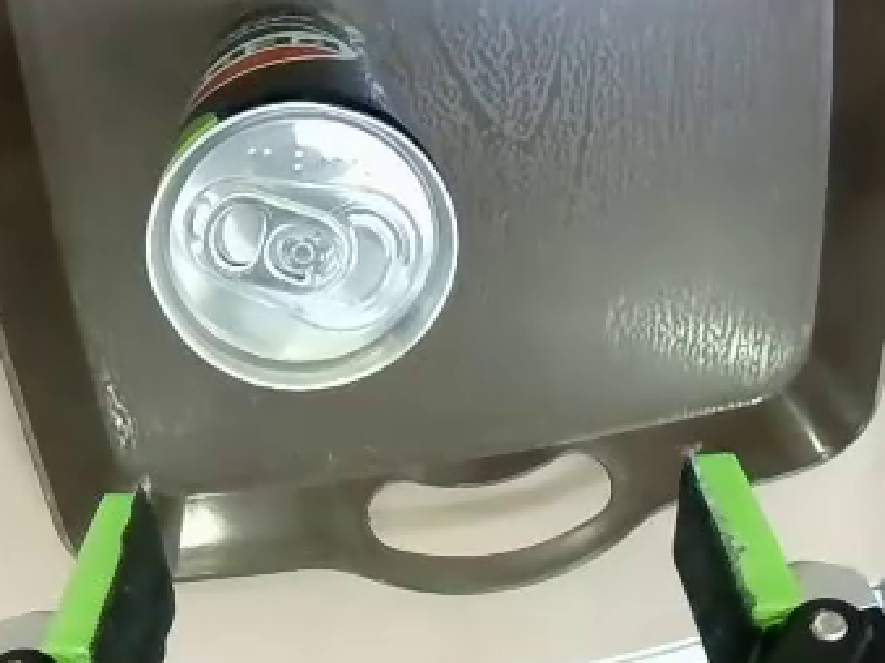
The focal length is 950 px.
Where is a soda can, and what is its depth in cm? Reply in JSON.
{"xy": [301, 223], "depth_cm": 15.1}
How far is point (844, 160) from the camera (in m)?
0.287
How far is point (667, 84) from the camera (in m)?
0.275
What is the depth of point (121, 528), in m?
0.146
